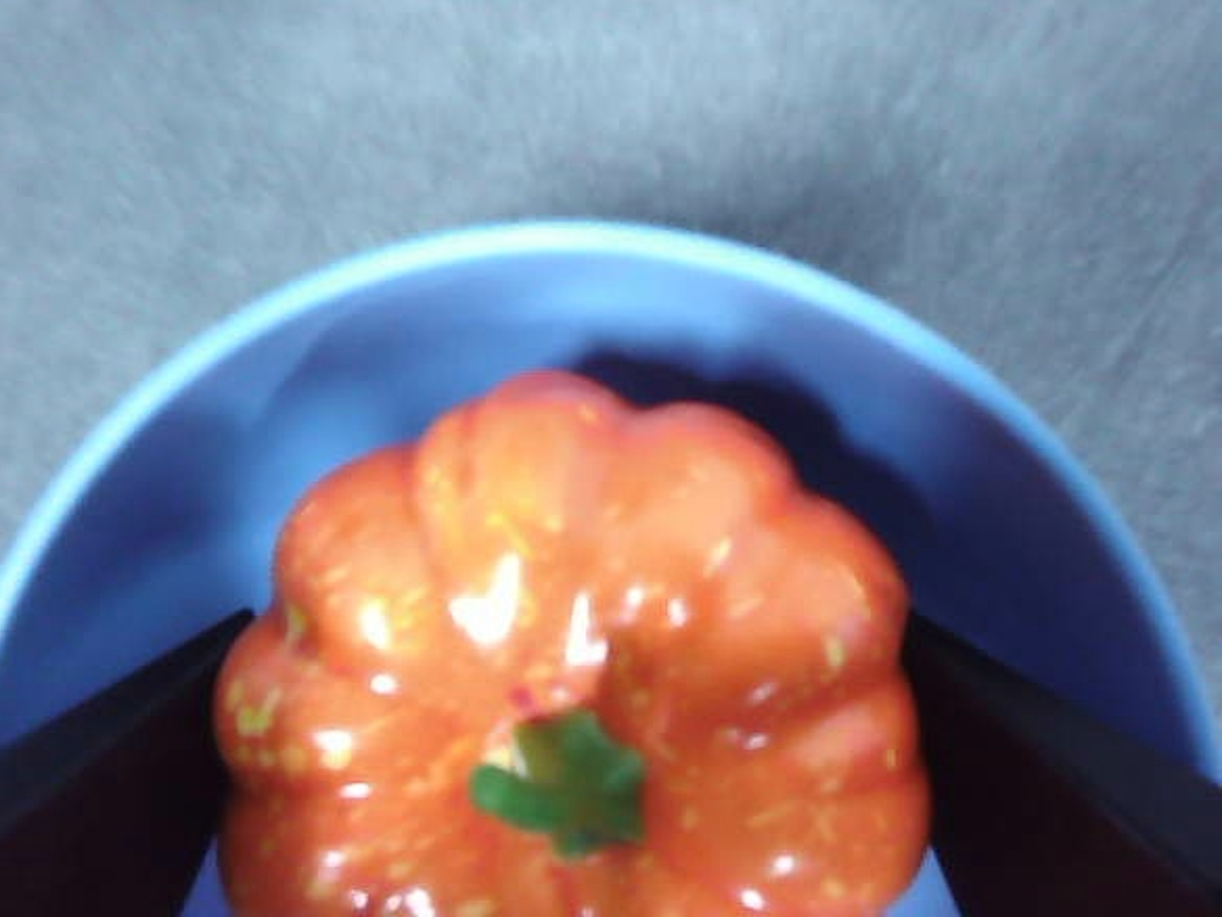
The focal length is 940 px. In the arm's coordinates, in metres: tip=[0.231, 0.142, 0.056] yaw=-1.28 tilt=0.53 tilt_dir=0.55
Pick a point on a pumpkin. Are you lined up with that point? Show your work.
Pumpkin: pixel (572, 645)
Where the gripper would land: (576, 638)
Offset right in the picture ~ 0.005 m
Offset up in the picture ~ 0.002 m
Picture right, in the arm's axes = (cos(yaw), sin(yaw)) = (cos(-1.28), sin(-1.28)) = (0.287, -0.958)
Picture up, in the arm's axes = (-sin(yaw), cos(yaw)) = (0.958, 0.287)
Move = offset right * picture right + offset up * picture up = 0.005 * (0.287, -0.958) + 0.002 * (0.958, 0.287) = (0.003, -0.004) m
Target = tip + move = (0.231, 0.142) + (0.003, -0.004) = (0.234, 0.138) m
Distance to move = sqrt(0.003**2 + (-0.004)**2) = 0.005 m
Lined up (within 0.02 m)? 0.005 < 0.02, so yes
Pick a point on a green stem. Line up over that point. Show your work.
Green stem: pixel (563, 779)
Where the gripper would land: (576, 638)
Offset right in the picture ~ 0.003 m
Offset up in the picture ~ -0.010 m
Picture right, in the arm's axes = (cos(yaw), sin(yaw)) = (cos(-1.28), sin(-1.28)) = (0.287, -0.958)
Picture up, in the arm's axes = (-sin(yaw), cos(yaw)) = (0.958, 0.287)
Move = offset right * picture right + offset up * picture up = 0.003 * (0.287, -0.958) + (-0.010) * (0.958, 0.287) = (-0.009, -0.006) m
Target = tip + move = (0.231, 0.142) + (-0.009, -0.006) = (0.222, 0.136) m
Distance to move = sqrt((-0.009)**2 + (-0.006)**2) = 0.011 m
Lined up to begin with (within 0.02 m)? 0.011 < 0.02, so yes
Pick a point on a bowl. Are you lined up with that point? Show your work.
Bowl: pixel (134, 522)
Where the gripper would land: (576, 638)
Offset right in the picture ~ -0.051 m
Offset up in the picture ~ 0.014 m
Picture right, in the arm's axes = (cos(yaw), sin(yaw)) = (cos(-1.28), sin(-1.28)) = (0.287, -0.958)
Picture up, in the arm's axes = (-sin(yaw), cos(yaw)) = (0.958, 0.287)
Move = offset right * picture right + offset up * picture up = -0.051 * (0.287, -0.958) + 0.014 * (0.958, 0.287) = (-0.001, 0.053) m
Target = tip + move = (0.231, 0.142) + (-0.001, 0.053) = (0.230, 0.195) m
Distance to move = sqrt((-0.001)**2 + 0.053**2) = 0.053 m
Lined up (within 0.02 m)? 0.053 >= 0.02, so no
